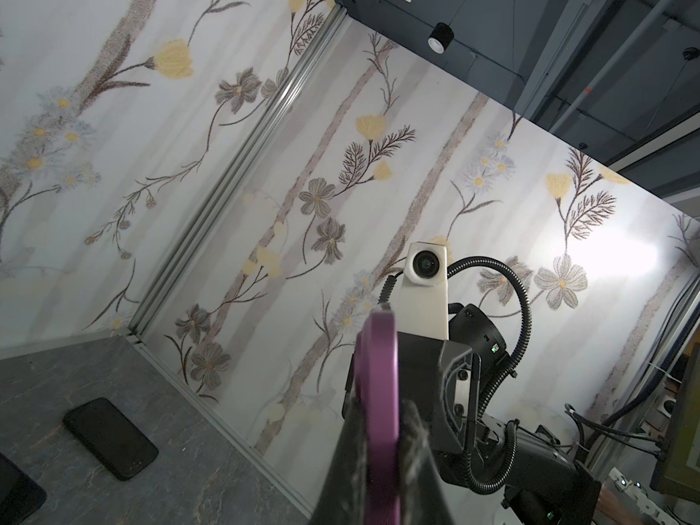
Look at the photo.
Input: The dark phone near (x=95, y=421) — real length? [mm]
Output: close to 151 millimeters
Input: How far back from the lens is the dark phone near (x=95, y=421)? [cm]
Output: It's about 56.5 centimeters away.
